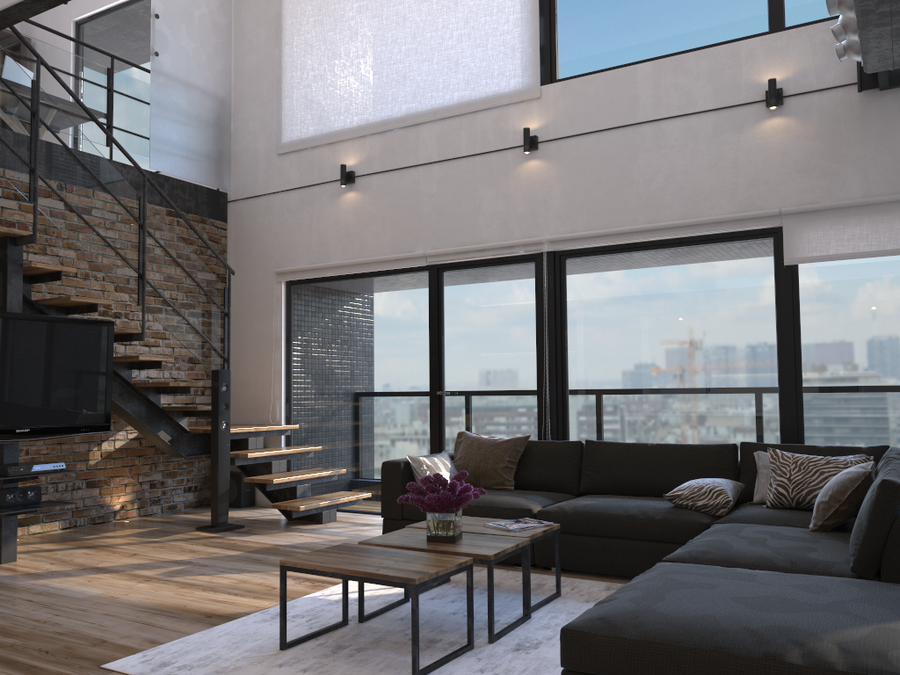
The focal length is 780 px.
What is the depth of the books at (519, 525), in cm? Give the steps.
Edges: (484, 526), (553, 523)
Actual span ≈ 33.5 cm
Span in the image = √((553 − 484)² + (526 − 523)²) = 69 px
Distance from the camera = focal length × actual span ÷ span in the image = 780 × 33.5 ÷ 69 = 378.7 cm
